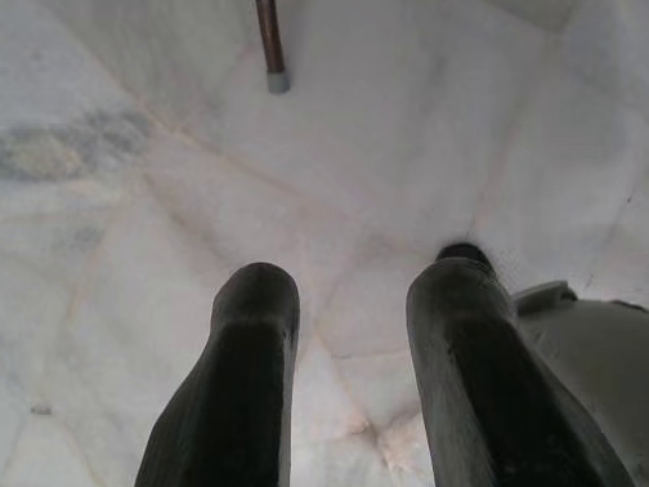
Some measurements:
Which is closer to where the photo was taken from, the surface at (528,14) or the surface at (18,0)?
The surface at (528,14)
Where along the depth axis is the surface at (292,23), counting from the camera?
61.2 cm
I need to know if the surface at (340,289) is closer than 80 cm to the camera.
Yes
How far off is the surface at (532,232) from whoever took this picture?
58.5 cm
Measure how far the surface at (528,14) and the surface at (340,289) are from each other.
35.9 cm
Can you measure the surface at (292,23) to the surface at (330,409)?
45.0 cm
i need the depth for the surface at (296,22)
61.1 cm
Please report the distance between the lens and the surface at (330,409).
63.2 cm
